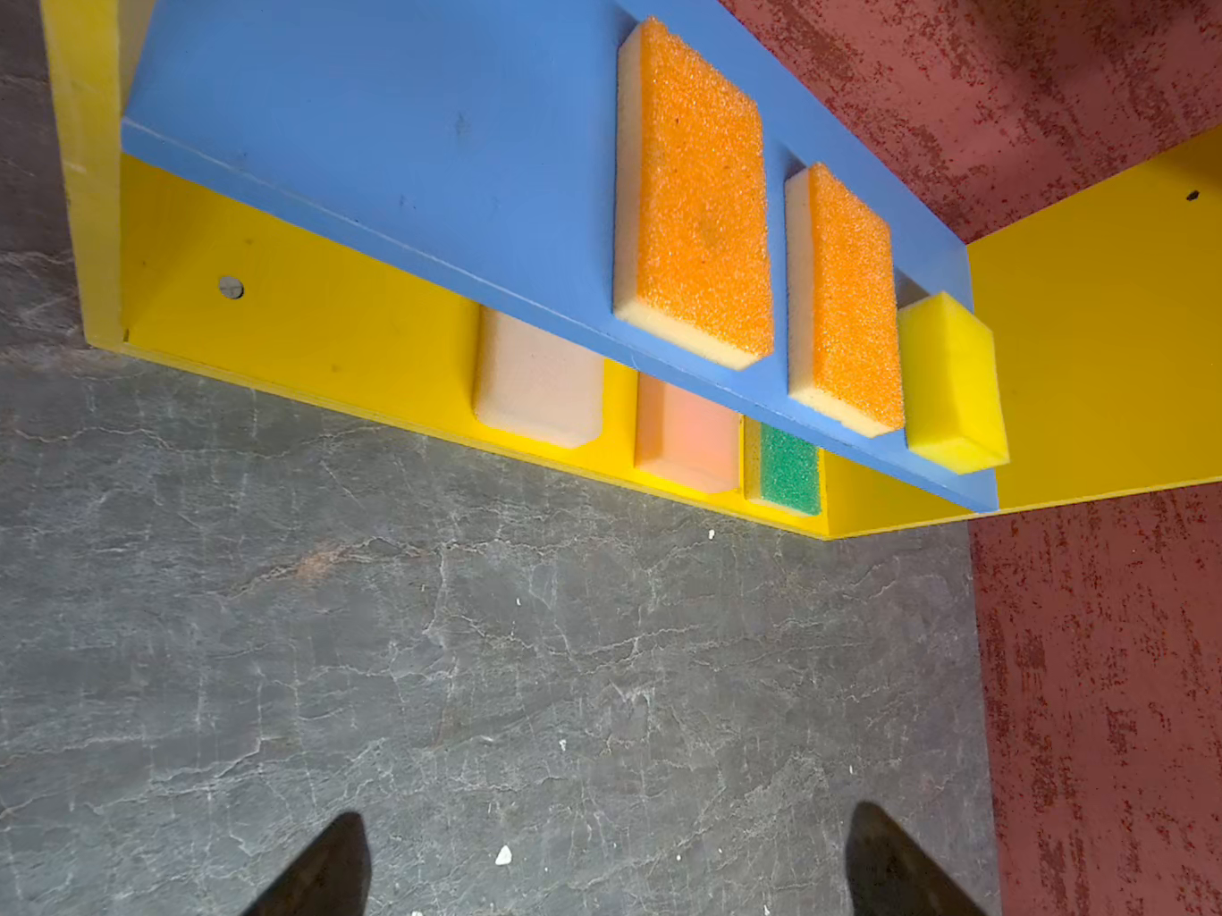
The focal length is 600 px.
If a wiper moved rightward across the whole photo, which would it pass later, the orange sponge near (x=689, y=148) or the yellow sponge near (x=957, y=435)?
the yellow sponge

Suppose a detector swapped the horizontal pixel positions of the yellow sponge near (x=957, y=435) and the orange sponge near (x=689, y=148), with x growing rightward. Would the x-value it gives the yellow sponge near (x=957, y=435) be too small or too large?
too small

